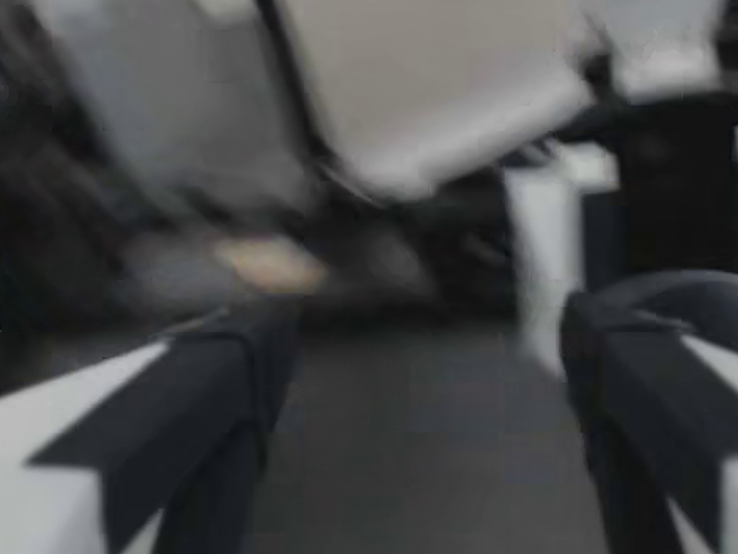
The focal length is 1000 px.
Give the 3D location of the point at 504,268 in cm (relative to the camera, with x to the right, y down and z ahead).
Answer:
(9.2, -0.6, 68.3)

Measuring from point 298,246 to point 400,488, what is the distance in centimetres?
38.0

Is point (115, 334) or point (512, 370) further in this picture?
point (115, 334)

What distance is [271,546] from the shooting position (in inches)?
20.44

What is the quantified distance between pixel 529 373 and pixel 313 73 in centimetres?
36.8

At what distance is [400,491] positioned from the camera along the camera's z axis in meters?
0.53

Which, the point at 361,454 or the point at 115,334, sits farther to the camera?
the point at 115,334

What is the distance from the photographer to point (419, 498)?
1.705 ft

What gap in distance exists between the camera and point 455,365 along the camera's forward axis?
62.4 cm

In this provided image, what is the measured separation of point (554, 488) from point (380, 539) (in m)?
0.09

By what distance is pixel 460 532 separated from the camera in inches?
19.15

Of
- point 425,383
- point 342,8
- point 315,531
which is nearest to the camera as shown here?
point 315,531

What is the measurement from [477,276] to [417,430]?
155 millimetres

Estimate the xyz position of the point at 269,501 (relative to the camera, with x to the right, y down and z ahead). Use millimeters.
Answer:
(-55, 125, 555)

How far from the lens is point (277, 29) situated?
2.654ft

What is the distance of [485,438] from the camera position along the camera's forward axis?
1.792ft

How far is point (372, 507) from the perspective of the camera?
525 mm
